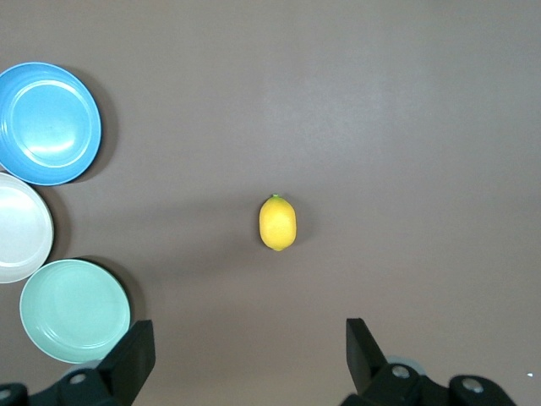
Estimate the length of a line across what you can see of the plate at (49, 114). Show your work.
Actual size ~ 19.5 cm
Opposite edges: (50, 64), (50, 184)
Size in pixels = 184 - 64 = 120 px
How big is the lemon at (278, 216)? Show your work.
Actual size ~ 9.1 cm
Opposite edges: (278, 194), (278, 250)
Size in pixels = 250 - 194 = 56 px
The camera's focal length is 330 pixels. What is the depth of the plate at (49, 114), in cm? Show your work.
Distance = focal length * actual size / size in pixels = 330 * 19.5 / 120 = 53.6 cm
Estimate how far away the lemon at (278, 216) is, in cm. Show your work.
Distance = focal length * actual size / size in pixels = 330 * 9.1 / 56 = 53.6 cm
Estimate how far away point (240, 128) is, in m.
0.551
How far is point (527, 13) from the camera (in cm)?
51.3
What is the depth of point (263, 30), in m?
0.527
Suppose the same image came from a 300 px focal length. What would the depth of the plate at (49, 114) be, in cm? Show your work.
Distance = focal length * actual size / size in pixels = 300 * 19.5 / 120 = 48.8 cm
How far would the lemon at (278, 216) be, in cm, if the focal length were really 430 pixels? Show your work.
Distance = focal length * actual size / size in pixels = 430 * 9.1 / 56 = 69.9 cm
